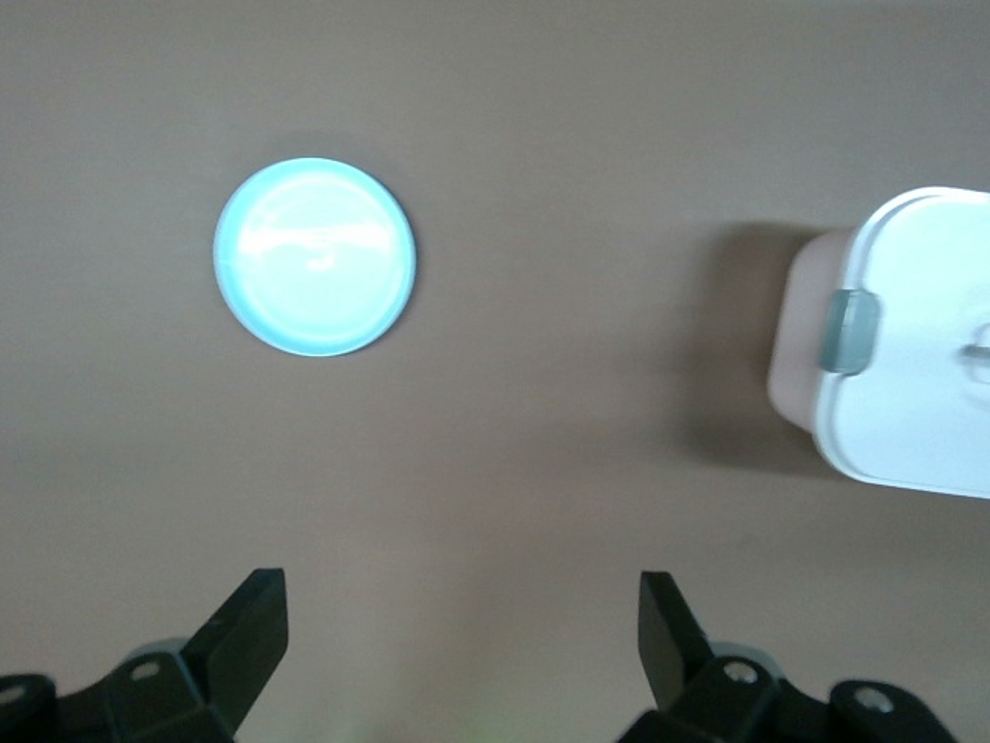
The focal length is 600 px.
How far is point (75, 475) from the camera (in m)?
0.608
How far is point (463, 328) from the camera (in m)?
0.602
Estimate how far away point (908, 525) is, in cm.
66.1
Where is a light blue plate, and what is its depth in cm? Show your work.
Pixel: (314, 248)
Edge pixels: (214, 256), (415, 256)
Span in the image = 415 - 214 = 201 px
Physical span ≈ 18.9 cm
Depth = focal length × physical span / span in the image = 600 × 18.9 / 201 = 56.4 cm
